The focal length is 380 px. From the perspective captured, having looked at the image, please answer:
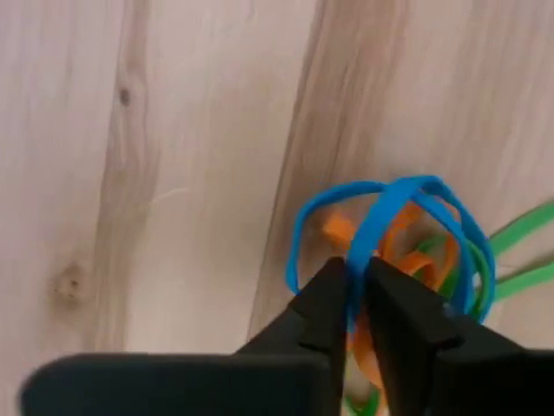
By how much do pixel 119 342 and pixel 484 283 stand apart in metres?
0.114

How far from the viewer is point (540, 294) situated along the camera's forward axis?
0.133m

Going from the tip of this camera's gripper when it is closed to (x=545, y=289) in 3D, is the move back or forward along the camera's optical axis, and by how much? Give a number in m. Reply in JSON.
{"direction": "forward", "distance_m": 0.025}

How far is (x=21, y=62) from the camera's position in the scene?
97 millimetres

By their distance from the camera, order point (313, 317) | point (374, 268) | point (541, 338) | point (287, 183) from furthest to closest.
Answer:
point (541, 338) → point (287, 183) → point (374, 268) → point (313, 317)

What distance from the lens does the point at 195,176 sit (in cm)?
10.8

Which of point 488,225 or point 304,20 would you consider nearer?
point 304,20

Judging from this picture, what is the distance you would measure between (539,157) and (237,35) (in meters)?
0.107

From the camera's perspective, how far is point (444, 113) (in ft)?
0.369

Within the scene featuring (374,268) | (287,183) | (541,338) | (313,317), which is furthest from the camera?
(541,338)

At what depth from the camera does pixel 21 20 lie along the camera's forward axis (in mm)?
95

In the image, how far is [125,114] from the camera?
0.102 m

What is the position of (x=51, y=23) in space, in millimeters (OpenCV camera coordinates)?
(-54, -44, 96)

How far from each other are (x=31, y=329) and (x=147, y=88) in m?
0.075

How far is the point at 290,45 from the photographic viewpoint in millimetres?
103

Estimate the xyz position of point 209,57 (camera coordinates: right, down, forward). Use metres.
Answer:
(-0.017, -0.040, 0.101)

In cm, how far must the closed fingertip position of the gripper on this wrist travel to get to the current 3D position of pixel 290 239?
2.2

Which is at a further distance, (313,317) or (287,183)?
(287,183)

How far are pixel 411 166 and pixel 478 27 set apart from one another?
0.047 m

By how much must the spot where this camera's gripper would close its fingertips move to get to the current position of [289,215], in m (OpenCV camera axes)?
(-0.018, -0.018, 0.006)

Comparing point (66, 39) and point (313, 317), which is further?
point (66, 39)

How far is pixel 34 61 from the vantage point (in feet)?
0.319

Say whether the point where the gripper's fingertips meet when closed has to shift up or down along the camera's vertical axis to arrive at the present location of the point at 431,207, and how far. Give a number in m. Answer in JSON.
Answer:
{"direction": "up", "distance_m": 0.020}

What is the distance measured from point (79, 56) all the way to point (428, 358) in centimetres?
10.4

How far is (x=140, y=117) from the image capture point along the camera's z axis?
0.103 metres

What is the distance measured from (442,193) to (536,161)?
0.135 ft

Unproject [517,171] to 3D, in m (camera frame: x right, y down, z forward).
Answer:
(0.083, -0.013, 0.120)
